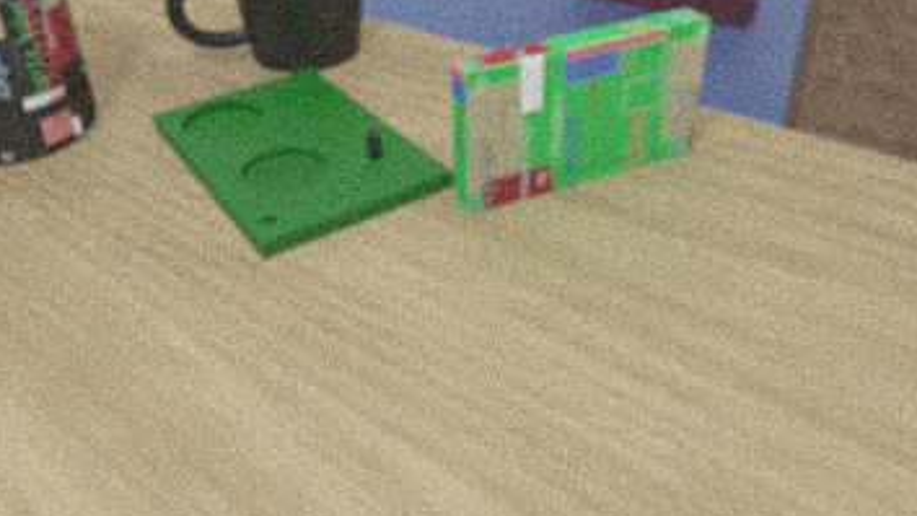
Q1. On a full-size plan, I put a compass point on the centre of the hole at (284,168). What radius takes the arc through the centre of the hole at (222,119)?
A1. roughly 0.061 metres

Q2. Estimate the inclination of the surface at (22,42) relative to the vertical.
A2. roughly 0 degrees

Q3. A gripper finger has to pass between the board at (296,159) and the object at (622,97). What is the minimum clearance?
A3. roughly 0.009 metres

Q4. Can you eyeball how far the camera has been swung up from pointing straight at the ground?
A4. roughly 53 degrees

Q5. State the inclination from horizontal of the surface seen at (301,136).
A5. roughly 2 degrees

